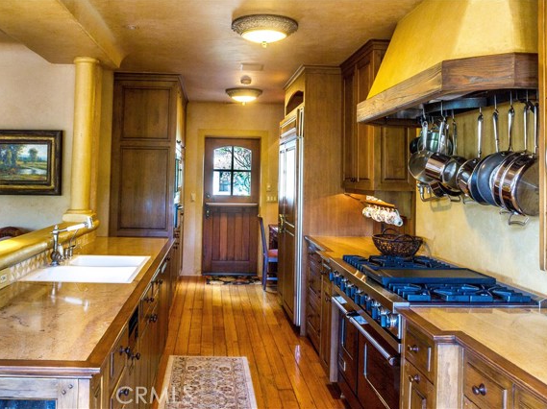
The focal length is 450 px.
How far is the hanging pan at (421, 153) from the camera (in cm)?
274.8
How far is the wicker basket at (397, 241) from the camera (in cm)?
273.8
